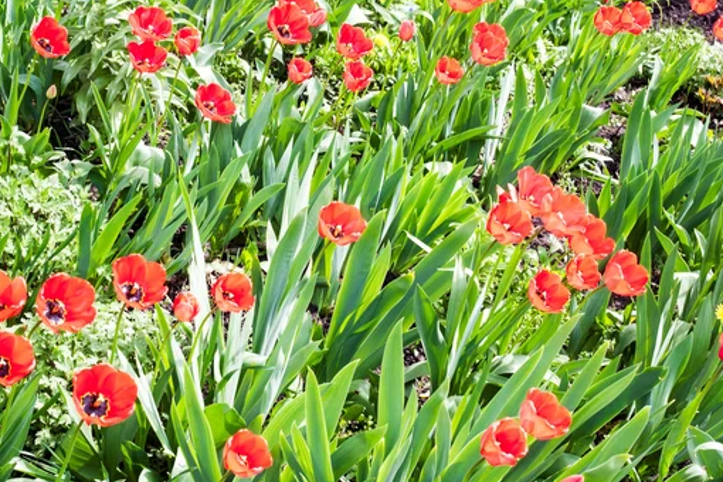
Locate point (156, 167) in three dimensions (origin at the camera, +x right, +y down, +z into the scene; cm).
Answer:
(-58, -21, 262)

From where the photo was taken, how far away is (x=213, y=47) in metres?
3.14

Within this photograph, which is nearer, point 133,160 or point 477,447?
point 477,447

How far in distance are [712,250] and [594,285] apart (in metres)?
0.94

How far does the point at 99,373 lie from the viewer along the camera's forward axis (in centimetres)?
148

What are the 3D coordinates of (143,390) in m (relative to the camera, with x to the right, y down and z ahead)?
(-0.43, 0.30, 1.83)

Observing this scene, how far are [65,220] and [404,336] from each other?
0.94 meters

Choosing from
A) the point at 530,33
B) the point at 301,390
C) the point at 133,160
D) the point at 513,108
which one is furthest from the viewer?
the point at 530,33

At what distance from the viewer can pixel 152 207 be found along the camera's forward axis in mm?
2363

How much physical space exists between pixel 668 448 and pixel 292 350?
863 millimetres

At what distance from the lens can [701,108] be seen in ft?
14.6

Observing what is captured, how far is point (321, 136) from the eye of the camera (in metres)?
2.75

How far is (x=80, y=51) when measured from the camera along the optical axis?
297 cm

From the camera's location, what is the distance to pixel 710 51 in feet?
15.0

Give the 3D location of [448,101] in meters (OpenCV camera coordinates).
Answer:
(0.29, -0.46, 3.06)

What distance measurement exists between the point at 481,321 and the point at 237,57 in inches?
66.2

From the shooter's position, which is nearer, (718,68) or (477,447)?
(477,447)

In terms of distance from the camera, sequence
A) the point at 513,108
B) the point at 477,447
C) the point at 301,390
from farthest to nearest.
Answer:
the point at 513,108 > the point at 301,390 > the point at 477,447

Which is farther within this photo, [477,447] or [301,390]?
[301,390]

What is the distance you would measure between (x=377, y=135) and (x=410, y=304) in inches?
37.9

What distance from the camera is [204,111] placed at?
2.31 m

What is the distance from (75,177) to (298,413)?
1.10 meters

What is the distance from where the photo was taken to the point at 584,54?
12.2 ft
